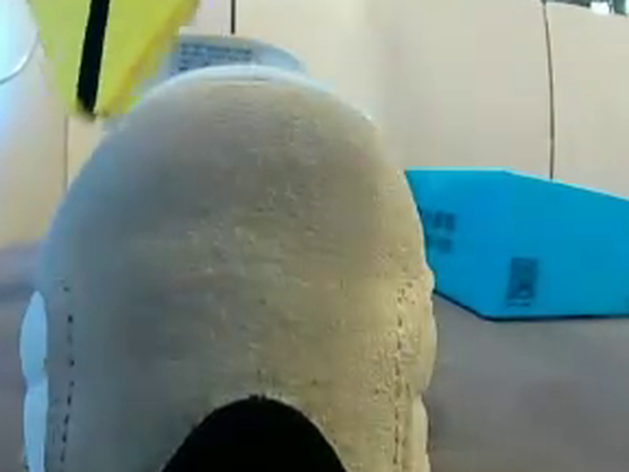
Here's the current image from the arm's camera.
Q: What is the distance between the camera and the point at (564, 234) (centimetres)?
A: 43
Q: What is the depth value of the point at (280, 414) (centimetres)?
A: 6
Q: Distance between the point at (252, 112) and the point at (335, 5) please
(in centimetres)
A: 194
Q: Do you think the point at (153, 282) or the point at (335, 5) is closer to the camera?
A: point at (153, 282)
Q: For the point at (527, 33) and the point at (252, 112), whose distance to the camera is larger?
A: point at (527, 33)
